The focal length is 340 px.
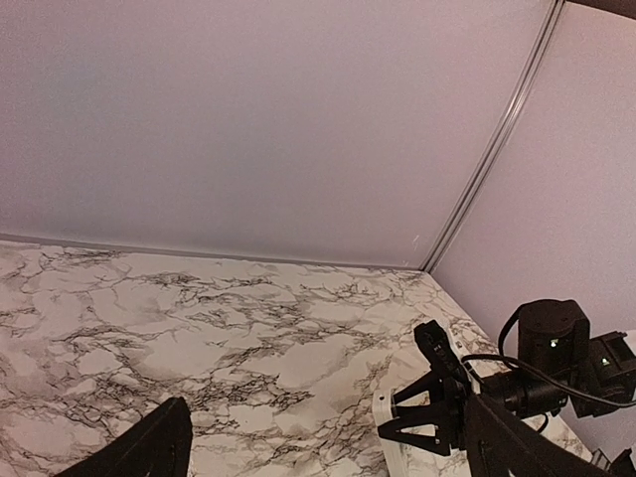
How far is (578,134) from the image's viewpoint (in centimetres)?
64.1

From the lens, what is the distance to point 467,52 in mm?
645

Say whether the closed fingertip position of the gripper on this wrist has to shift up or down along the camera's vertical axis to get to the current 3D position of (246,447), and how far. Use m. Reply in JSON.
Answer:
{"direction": "down", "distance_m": 0.180}

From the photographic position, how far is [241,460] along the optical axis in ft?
1.032

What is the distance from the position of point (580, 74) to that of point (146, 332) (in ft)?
3.610

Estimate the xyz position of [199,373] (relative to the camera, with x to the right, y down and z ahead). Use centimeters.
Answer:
(-16.3, 16.6, 39.6)

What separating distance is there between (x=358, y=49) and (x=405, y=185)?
0.352 metres

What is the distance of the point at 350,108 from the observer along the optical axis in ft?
2.022

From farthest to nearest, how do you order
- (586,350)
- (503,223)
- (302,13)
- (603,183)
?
(503,223), (603,183), (302,13), (586,350)

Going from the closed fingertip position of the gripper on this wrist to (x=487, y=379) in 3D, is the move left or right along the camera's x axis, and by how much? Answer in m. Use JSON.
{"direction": "right", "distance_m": 0.167}

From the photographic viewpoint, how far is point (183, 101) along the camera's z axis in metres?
0.478

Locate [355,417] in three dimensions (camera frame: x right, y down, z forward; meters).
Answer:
(0.044, 0.243, 0.430)

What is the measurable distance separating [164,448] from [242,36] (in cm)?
55.6

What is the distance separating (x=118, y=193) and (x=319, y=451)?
1.685 feet

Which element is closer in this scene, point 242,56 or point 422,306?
point 242,56

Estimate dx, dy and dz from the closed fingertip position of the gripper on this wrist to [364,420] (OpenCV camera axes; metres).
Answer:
(0.056, 0.196, 0.337)

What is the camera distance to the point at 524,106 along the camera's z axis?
77.2 centimetres

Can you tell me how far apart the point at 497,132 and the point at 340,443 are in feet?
2.811

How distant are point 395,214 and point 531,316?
574 millimetres

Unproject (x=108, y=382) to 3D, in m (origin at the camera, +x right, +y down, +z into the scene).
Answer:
(-0.256, 0.162, 0.321)

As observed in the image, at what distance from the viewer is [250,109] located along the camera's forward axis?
0.538 meters

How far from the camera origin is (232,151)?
56.5cm

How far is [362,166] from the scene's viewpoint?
27.78 inches

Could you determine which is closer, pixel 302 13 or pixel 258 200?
pixel 302 13

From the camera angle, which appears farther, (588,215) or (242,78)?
(588,215)

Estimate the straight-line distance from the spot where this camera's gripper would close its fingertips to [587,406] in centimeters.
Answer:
31.5

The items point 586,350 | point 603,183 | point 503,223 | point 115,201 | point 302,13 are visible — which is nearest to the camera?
point 586,350
